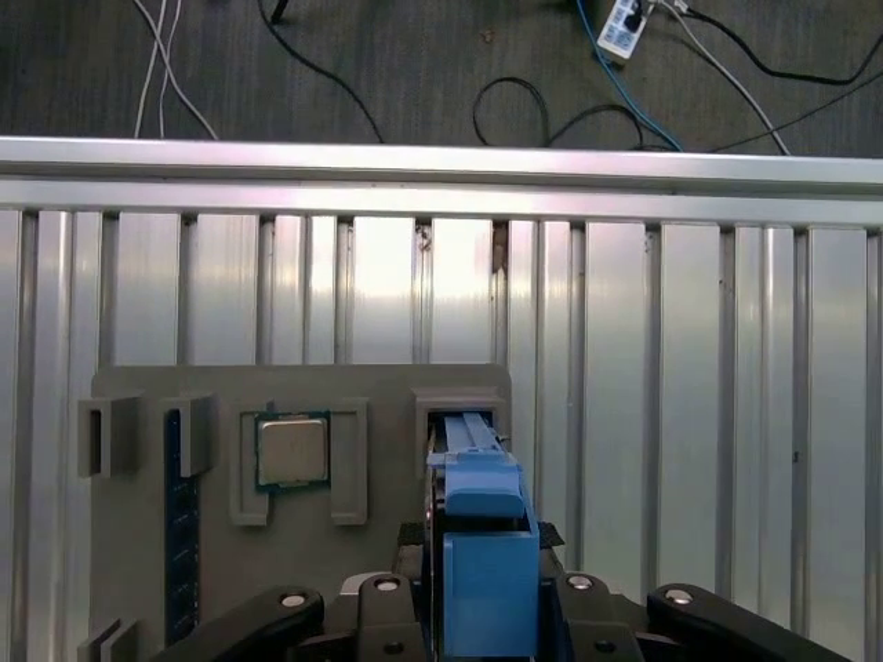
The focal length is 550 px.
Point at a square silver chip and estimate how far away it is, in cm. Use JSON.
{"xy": [293, 451], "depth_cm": 25.9}
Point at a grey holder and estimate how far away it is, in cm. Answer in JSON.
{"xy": [373, 386], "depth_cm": 26.9}
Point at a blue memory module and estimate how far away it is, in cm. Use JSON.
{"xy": [173, 552], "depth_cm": 24.5}
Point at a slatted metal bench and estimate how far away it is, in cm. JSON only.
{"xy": [690, 414], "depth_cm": 28.4}
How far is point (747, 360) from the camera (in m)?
0.286
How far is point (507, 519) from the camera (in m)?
0.127
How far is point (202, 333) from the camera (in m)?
0.278
